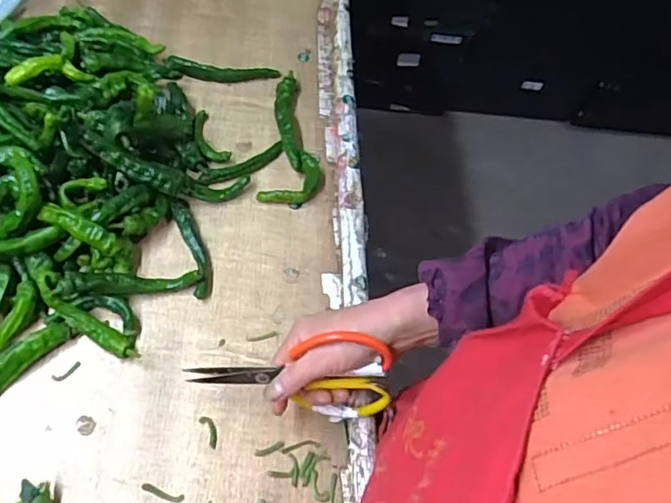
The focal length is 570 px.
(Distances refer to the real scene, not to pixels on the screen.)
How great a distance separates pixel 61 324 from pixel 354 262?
0.304m

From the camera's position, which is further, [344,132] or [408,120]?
[408,120]

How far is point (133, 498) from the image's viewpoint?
0.496m

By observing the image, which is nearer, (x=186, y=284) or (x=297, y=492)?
(x=297, y=492)

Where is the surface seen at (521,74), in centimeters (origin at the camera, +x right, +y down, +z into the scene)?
(55.6, -54.1, 175.7)

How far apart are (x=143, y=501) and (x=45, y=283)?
225 millimetres

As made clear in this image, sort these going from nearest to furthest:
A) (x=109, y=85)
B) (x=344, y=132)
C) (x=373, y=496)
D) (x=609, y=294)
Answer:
1. (x=609, y=294)
2. (x=373, y=496)
3. (x=109, y=85)
4. (x=344, y=132)

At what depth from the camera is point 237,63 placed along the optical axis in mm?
735

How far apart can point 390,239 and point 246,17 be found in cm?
90.6

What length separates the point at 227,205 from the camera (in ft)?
2.116

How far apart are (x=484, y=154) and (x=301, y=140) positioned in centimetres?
129.2

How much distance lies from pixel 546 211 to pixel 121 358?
1672 millimetres

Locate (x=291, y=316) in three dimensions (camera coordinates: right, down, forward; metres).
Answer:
(-0.048, 0.067, 0.597)

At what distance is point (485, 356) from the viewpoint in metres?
0.329

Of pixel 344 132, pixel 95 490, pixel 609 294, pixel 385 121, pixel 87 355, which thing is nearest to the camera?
pixel 609 294

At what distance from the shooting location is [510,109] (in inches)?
73.63

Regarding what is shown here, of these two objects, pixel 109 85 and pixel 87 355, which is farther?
pixel 109 85

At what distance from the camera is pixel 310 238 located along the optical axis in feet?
2.119

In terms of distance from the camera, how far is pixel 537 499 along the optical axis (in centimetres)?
25.1

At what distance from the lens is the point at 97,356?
547 mm

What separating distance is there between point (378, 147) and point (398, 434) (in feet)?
4.819

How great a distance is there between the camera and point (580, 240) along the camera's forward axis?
0.443 meters

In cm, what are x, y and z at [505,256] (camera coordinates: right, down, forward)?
(13.3, 0.3, 46.7)
